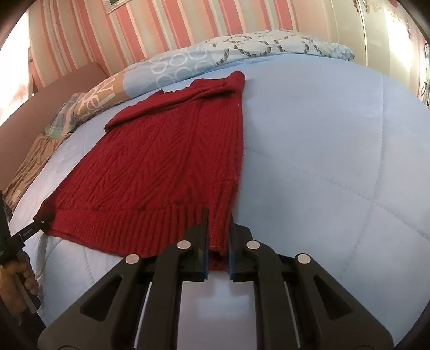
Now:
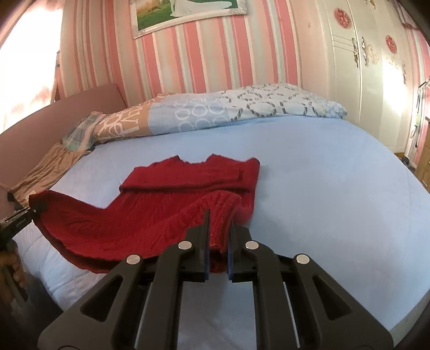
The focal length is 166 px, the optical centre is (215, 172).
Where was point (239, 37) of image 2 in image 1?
out of view
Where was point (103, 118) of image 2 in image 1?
[82, 96]
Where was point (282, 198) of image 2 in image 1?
[295, 134]
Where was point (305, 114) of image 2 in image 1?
[306, 53]
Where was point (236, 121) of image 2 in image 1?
[223, 65]
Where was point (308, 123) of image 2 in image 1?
[309, 59]
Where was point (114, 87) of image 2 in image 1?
[95, 66]
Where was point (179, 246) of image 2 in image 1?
on the gripper
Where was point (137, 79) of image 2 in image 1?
[117, 52]
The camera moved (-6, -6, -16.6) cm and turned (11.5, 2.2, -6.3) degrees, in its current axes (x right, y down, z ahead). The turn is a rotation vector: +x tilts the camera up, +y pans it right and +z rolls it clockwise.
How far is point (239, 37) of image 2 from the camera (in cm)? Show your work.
Same point in image 1: out of view, so can't triangulate
Depth by eye ≈ 130.8 cm
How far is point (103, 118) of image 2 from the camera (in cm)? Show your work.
Same point in image 1: (82, 96)
Lens distortion: too large to triangulate
Depth by eye ≈ 112.6 cm
